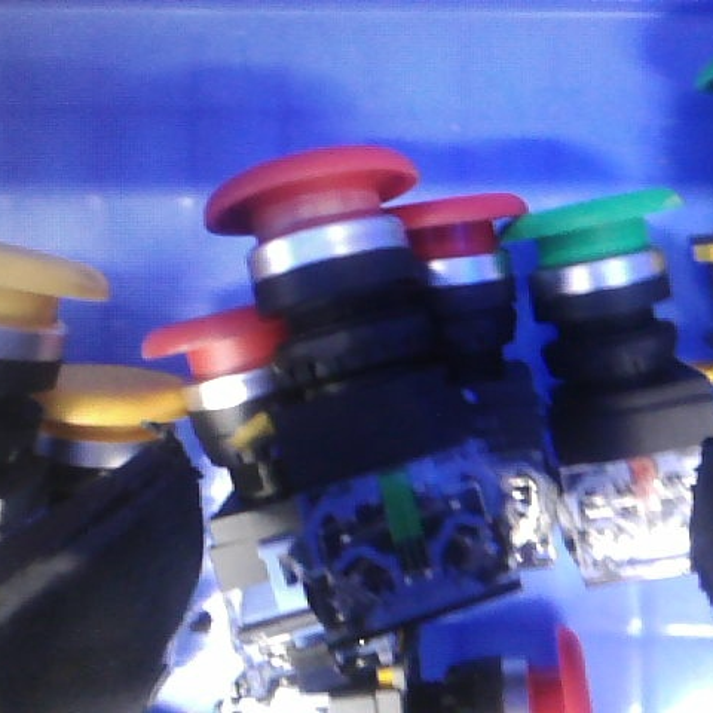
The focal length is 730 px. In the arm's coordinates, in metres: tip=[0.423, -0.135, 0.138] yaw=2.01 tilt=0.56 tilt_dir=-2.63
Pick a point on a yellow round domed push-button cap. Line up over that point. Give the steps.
Yellow round domed push-button cap: pixel (98, 401)
Spot straight below the gripper: (435, 532)
Error right in the picture ≈ -0.066 m
Error up in the picture ≈ 0.021 m
Picture right, in the arm's axes = (cos(yaw), sin(yaw)) = (cos(2.01), sin(2.01)) = (-0.425, 0.905)
Picture up, in the arm's axes = (-sin(yaw), cos(yaw)) = (-0.905, -0.425)
Move = error right * picture right + error up * picture up = -0.066 * (-0.425, 0.905) + 0.021 * (-0.905, -0.425) = (0.009, -0.069) m
Target = tip + move = (0.423, -0.135) + (0.009, -0.069) = (0.432, -0.204) m
Distance to move = sqrt(0.009^2 + (-0.069)^2) = 0.070 m
Lined up to begin with (within 0.02 m)? 0.070 >= 0.02, so no
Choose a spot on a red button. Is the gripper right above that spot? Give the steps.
Red button: pixel (233, 340)
Spot straight below the gripper: (435, 532)
Error right in the picture ≈ -0.041 m
Error up in the picture ≈ 0.033 m
Picture right, in the arm's axes = (cos(yaw), sin(yaw)) = (cos(2.01), sin(2.01)) = (-0.425, 0.905)
Picture up, in the arm's axes = (-sin(yaw), cos(yaw)) = (-0.905, -0.425)
Move = error right * picture right + error up * picture up = -0.041 * (-0.425, 0.905) + 0.033 * (-0.905, -0.425) = (-0.012, -0.051) m
Target = tip + move = (0.423, -0.135) + (-0.012, -0.051) = (0.411, -0.186) m
Distance to move = sqrt((-0.012)^2 + (-0.051)^2) = 0.052 m
Lined up (within 0.02 m)? 0.052 >= 0.02, so no
